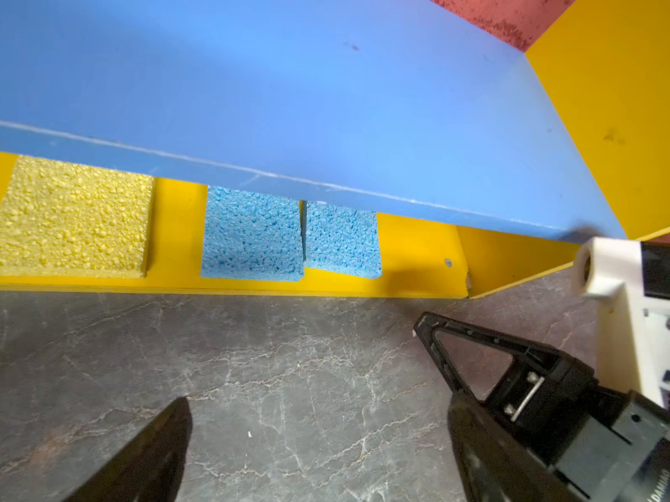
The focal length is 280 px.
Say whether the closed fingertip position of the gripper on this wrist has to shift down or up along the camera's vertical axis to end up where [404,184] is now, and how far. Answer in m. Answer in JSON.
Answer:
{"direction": "up", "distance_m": 0.079}

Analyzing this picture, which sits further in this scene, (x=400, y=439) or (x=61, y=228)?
(x=400, y=439)

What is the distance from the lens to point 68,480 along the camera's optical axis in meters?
0.146

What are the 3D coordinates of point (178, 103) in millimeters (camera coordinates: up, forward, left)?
(50, 98, 56)

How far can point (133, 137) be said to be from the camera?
8.7cm

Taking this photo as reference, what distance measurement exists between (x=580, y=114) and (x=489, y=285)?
162 millimetres

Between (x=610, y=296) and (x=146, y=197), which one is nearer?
(x=610, y=296)

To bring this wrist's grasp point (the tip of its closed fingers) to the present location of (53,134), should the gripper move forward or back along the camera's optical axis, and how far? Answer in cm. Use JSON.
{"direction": "back", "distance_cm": 1.8}

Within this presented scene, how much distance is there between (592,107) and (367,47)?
0.205 metres

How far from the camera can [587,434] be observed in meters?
0.128

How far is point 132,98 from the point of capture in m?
0.091

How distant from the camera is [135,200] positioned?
0.615 feet

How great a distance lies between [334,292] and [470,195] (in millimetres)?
136

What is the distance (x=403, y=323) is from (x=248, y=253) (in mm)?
165

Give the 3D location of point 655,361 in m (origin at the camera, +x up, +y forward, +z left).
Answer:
(-0.048, 0.141, -0.150)

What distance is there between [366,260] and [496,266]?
0.150 meters

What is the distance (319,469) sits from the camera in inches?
7.98

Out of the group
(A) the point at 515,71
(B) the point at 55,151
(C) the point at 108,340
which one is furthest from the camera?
(A) the point at 515,71

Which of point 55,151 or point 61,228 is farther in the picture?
point 61,228

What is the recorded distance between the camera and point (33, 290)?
16.7 cm

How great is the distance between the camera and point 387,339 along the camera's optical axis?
26.9 centimetres

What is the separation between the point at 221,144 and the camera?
0.100 m

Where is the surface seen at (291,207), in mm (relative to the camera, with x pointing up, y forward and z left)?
(35, 242, 38)

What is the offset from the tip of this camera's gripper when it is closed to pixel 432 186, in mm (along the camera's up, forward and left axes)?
(80, 49, -54)

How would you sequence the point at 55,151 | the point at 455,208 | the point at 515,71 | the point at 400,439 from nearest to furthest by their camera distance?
the point at 55,151, the point at 455,208, the point at 400,439, the point at 515,71

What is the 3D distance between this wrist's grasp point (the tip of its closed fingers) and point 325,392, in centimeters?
14.0

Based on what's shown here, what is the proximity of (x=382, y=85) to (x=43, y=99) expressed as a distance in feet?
0.480
